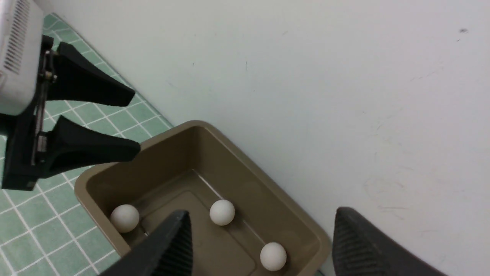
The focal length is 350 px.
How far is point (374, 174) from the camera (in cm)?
48.9
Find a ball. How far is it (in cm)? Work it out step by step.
Pixel: (222, 211)
Opposite edges: (222, 199), (222, 225)
Size in the image = 225 - 199 = 26 px
Actual size ~ 4.3 cm
Distance = focal length * actual size / size in the image = 350 * 4.3 / 26 = 57.9 cm
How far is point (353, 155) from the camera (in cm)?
49.8
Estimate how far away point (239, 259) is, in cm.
59.4
